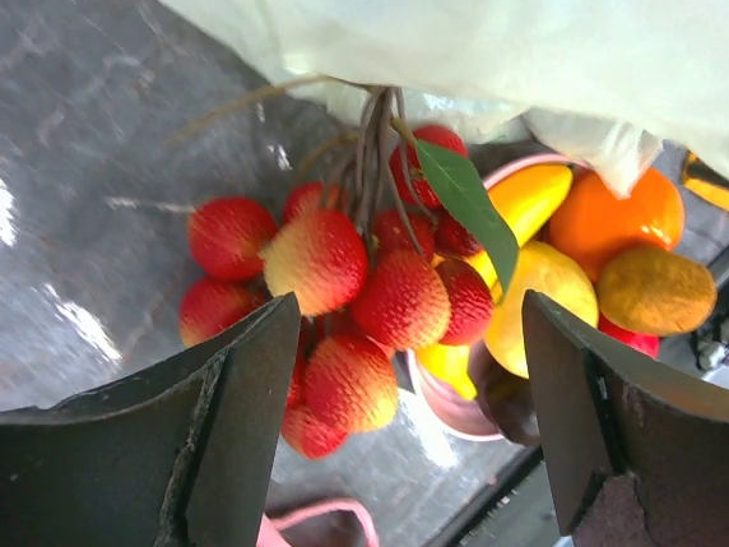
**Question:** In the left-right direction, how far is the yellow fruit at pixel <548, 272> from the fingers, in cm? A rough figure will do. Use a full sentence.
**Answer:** Centering the tool tip on the yellow fruit at pixel <548, 272> calls for a sideways translation of 8 centimetres right.

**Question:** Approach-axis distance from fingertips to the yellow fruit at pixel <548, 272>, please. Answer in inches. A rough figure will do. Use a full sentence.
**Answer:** The along-axis distance from the fingertips to the yellow fruit at pixel <548, 272> works out to 4 inches.

